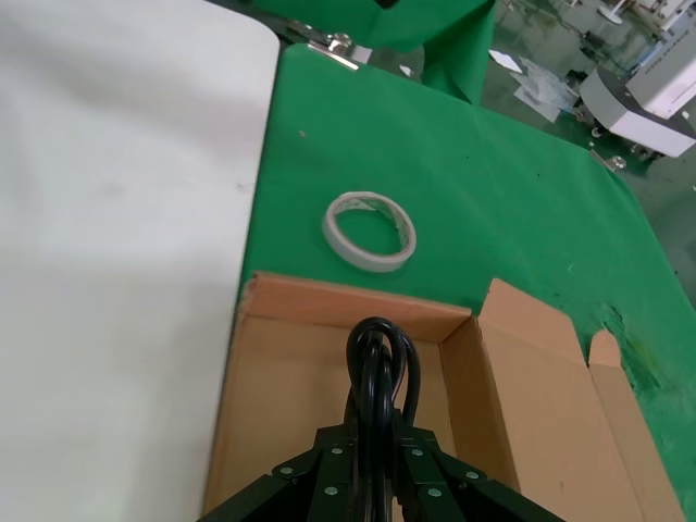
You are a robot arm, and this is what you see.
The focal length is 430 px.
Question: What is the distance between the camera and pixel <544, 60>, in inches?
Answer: 130.7 in

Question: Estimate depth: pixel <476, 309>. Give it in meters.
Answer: 0.422 m

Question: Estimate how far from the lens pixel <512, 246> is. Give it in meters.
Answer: 0.504 m

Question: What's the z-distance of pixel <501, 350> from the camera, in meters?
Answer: 0.342 m

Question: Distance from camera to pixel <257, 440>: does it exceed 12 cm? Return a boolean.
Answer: true

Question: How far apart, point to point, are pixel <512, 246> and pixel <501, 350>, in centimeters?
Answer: 19.9 cm

